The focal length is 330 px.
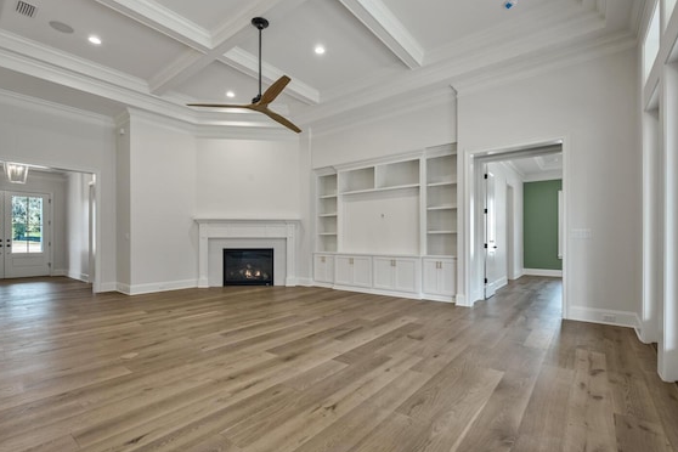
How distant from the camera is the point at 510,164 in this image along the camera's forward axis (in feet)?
25.4

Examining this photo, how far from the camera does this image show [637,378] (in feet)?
7.62

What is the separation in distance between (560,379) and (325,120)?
544 centimetres

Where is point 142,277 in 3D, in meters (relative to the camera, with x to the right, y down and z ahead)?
(-3.48, 0.92, 5.84)

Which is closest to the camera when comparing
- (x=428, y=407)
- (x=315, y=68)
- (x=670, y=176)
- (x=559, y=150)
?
(x=428, y=407)

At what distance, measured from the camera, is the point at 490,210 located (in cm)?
607

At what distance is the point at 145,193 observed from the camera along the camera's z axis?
234 inches

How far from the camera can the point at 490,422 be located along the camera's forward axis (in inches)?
69.6

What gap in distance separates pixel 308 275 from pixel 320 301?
1.80 m

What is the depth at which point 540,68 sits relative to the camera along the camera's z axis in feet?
13.9

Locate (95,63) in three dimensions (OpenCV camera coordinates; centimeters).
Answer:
(-357, -236, 493)

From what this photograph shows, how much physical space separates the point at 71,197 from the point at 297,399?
31.8 ft

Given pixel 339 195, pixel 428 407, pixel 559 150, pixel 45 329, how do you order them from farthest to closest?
pixel 339 195 → pixel 559 150 → pixel 45 329 → pixel 428 407

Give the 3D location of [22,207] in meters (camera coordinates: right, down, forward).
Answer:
(-8.06, -0.47, 8.41)

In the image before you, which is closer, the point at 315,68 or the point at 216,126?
the point at 315,68

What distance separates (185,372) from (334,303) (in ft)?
9.14

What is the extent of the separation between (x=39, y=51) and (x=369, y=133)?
4871 millimetres

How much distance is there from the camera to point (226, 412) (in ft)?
6.05

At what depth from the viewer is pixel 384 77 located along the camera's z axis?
17.1 ft

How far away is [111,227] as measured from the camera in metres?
6.15

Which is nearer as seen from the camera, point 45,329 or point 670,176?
point 670,176

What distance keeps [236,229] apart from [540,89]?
5460 mm

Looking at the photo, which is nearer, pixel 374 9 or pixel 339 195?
pixel 374 9
